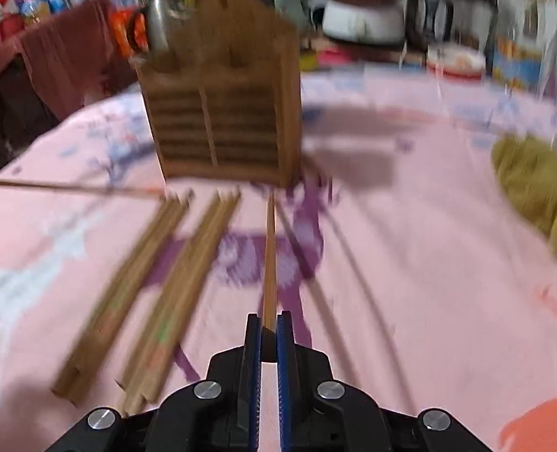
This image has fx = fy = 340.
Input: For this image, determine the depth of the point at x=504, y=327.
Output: 7.2 inches
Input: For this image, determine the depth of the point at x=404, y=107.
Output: 17.7 inches
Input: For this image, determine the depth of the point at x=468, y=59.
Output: 21.1 inches
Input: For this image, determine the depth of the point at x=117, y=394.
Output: 6.8 inches
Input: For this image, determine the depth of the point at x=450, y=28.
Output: 26.1 inches
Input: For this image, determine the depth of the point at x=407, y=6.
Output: 28.4 inches
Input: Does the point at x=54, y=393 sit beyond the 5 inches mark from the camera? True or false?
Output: True
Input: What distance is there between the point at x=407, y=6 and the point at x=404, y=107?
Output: 20.6 inches
